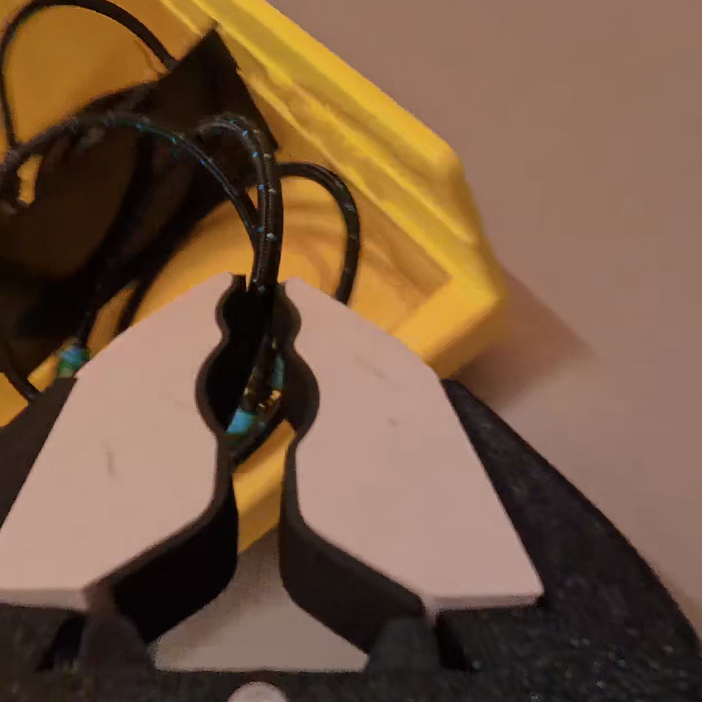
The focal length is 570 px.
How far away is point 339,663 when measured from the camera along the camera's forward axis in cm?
20.5

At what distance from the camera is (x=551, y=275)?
224mm

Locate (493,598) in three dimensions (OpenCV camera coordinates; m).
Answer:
(0.015, 0.027, 0.067)

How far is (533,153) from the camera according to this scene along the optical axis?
0.791 feet

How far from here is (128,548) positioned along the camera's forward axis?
6.5cm

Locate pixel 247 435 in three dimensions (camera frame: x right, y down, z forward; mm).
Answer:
(-29, 23, 152)

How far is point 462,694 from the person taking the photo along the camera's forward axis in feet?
0.177

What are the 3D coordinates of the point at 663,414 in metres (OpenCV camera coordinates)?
(0.096, 0.020, 0.200)

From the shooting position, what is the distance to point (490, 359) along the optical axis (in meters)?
0.222

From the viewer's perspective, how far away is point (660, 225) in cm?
21.8

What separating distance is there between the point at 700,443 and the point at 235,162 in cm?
21.1

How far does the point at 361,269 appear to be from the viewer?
0.800 ft

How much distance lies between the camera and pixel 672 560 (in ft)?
0.617
